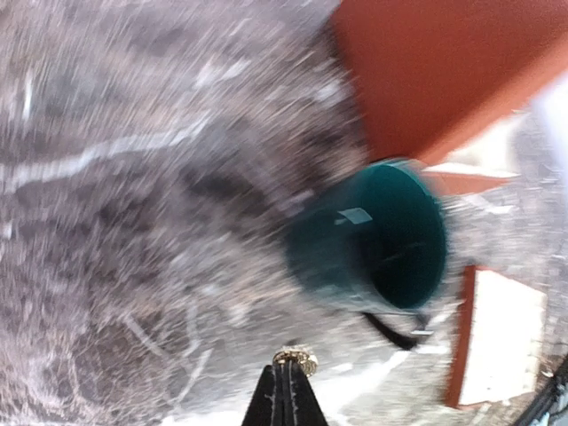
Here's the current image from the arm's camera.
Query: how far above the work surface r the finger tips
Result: 112 mm
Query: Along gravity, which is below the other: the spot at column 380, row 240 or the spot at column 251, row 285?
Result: the spot at column 251, row 285
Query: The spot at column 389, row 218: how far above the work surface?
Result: 41 mm
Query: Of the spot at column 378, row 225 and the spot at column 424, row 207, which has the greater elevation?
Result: the spot at column 424, row 207
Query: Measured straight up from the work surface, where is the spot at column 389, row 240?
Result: 32 mm
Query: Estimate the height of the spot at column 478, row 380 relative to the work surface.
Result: 21 mm
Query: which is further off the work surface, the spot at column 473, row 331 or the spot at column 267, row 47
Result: the spot at column 473, row 331
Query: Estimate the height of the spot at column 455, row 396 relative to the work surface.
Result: 17 mm
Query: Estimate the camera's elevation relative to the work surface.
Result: 207 mm
